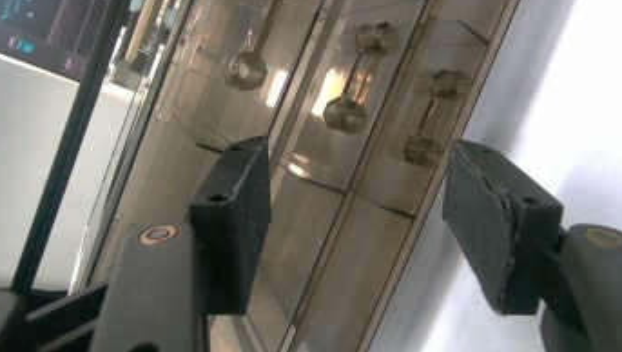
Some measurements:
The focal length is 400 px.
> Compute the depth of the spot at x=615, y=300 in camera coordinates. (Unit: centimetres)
Approx. 5.5 cm.
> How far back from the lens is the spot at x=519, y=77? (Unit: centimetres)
Approx. 13.6 cm.
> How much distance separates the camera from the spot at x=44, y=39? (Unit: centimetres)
Approx. 120.9 cm.
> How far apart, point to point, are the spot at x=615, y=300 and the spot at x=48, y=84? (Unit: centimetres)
Approx. 147.5 cm.
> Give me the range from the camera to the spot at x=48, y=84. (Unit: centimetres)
Approx. 123.3 cm.
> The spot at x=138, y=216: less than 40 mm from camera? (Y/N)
N.
